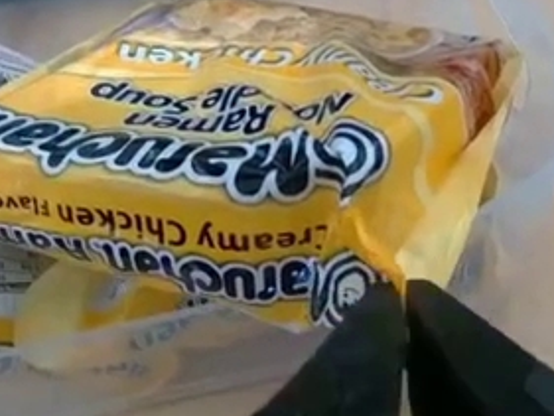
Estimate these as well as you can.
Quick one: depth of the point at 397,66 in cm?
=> Along the camera's viewing axis, the point at 397,66 is 14.2 cm out.
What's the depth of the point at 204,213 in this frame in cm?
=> The z-distance from the camera to the point at 204,213 is 11.9 cm.
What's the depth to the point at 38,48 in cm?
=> Relative to the camera, the point at 38,48 sits at a depth of 31.1 cm.
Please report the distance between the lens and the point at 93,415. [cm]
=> The point at 93,415 lies at roughly 19.5 cm from the camera.
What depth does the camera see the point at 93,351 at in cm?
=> The point at 93,351 lies at roughly 16.3 cm from the camera.
